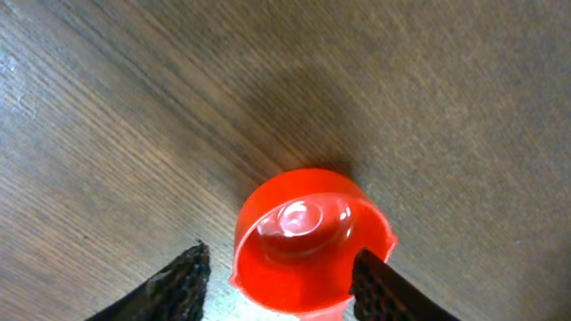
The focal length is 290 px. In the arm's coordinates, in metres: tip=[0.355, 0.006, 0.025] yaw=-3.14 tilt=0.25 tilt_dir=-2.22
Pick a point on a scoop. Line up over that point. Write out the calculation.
Scoop: pixel (310, 218)
Where the gripper would land: (272, 221)
Gap right in the picture ≈ 0.016 m
Gap up in the picture ≈ 0.001 m
Picture right, in the arm's axes = (cos(yaw), sin(yaw)) = (cos(-3.14), sin(-3.14)) = (-1.000, -0.002)
Picture up, in the arm's axes = (-sin(yaw), cos(yaw)) = (0.002, -1.000)
Move = gap right × picture right + gap up × picture up = 0.016 × (-1.000, -0.002) + 0.001 × (0.002, -1.000) = (-0.016, -0.001) m
Target = tip + move = (0.355, 0.006) + (-0.016, -0.001) = (0.339, 0.005) m
Length of the move = √((-0.016)² + (-0.001)²) = 0.016 m
Already lined up (within 0.02 m)? 0.016 < 0.02, so yes
